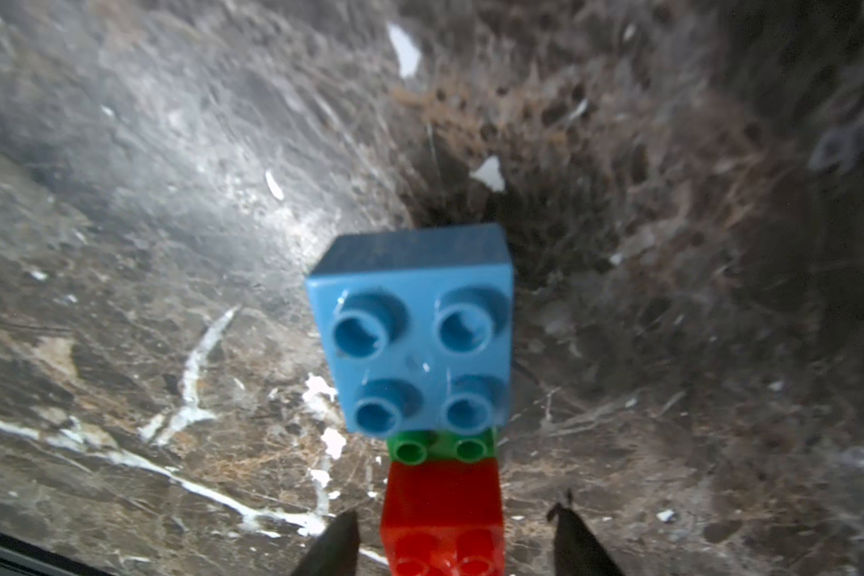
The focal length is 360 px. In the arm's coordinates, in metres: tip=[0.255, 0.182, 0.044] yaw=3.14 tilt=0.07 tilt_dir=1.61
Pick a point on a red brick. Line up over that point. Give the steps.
Red brick: at (441, 522)
Spot straight below the gripper: (452, 529)
Gap right in the image ~ -0.003 m
Gap up in the image ~ 0.008 m
Image right, in the arm's axes = (cos(yaw), sin(yaw)) = (cos(3.14), sin(3.14)) = (-1.000, 0.002)
Image up, in the arm's axes = (-sin(yaw), cos(yaw)) = (-0.002, -1.000)
Move = gap right * image right + gap up * image up = -0.003 * (-1.000, 0.002) + 0.008 * (-0.002, -1.000) = (0.003, -0.008) m
New position = tip + move = (0.255, 0.182) + (0.003, -0.008) = (0.258, 0.174) m
Distance to move = sqrt(0.003**2 + (-0.008)**2) = 0.009 m
Lined up already (within 0.02 m)? 0.009 < 0.02, so yes
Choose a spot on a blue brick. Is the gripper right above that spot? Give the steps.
Blue brick: at (413, 329)
Spot straight below the gripper: (452, 529)
Gap right in the image ~ -0.006 m
Gap up in the image ~ 0.062 m
Image right, in the arm's axes = (cos(yaw), sin(yaw)) = (cos(3.14), sin(3.14)) = (-1.000, 0.002)
Image up, in the arm's axes = (-sin(yaw), cos(yaw)) = (-0.002, -1.000)
Move = gap right * image right + gap up * image up = -0.006 * (-1.000, 0.002) + 0.062 * (-0.002, -1.000) = (0.006, -0.062) m
New position = tip + move = (0.255, 0.182) + (0.006, -0.062) = (0.261, 0.120) m
Distance to move = sqrt(0.006**2 + (-0.062)**2) = 0.062 m
Lined up (within 0.02 m)? 0.062 >= 0.02, so no
